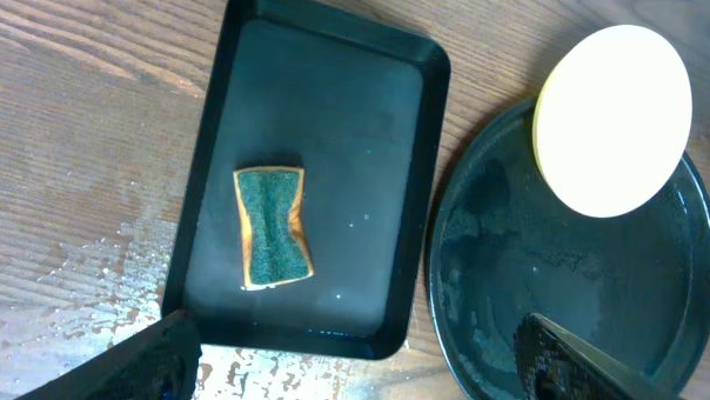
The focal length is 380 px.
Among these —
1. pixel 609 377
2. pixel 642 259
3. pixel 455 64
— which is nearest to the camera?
pixel 609 377

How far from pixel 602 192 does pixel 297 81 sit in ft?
1.070

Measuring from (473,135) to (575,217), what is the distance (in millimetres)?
145

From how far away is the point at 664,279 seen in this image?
0.429 m

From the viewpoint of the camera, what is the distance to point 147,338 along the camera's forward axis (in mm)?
76

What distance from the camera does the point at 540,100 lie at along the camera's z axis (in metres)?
0.360

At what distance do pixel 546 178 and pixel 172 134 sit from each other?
34.3 cm

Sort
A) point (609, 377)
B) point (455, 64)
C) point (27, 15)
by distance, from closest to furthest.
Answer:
point (609, 377), point (27, 15), point (455, 64)

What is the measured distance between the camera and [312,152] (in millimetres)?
332

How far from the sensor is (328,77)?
33.7 cm

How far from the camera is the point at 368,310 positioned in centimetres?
34.2

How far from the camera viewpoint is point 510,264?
1.241ft

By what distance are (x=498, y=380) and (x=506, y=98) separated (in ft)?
0.923

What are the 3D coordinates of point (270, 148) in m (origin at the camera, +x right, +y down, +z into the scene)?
(-0.071, -0.043, 0.323)

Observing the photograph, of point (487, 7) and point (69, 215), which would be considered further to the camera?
point (487, 7)

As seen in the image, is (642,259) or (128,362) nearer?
(128,362)

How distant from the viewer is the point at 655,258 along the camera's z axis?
0.426 metres

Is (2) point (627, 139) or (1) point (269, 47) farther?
(2) point (627, 139)

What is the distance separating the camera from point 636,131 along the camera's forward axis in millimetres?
397

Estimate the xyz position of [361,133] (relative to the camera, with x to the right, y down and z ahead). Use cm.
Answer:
(0.6, -6.0, 34.4)

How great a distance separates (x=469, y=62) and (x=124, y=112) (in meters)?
0.312

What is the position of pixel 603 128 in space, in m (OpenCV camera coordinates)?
(0.259, -0.074, 0.392)
